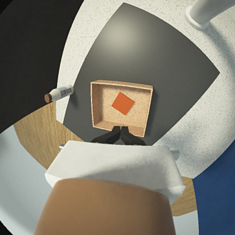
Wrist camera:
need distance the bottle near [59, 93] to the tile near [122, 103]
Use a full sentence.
From the bottle near [59, 93] to the tile near [122, 103] it is 0.232 m.
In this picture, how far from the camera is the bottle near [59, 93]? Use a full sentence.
The bottle near [59, 93] appears at a camera distance of 0.325 m.
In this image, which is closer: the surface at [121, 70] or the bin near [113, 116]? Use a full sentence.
Of the surface at [121, 70] and the bin near [113, 116], the lower depth value goes to the surface at [121, 70].
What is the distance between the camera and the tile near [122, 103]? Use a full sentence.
The estimated depth of the tile near [122, 103] from the camera is 0.352 m.
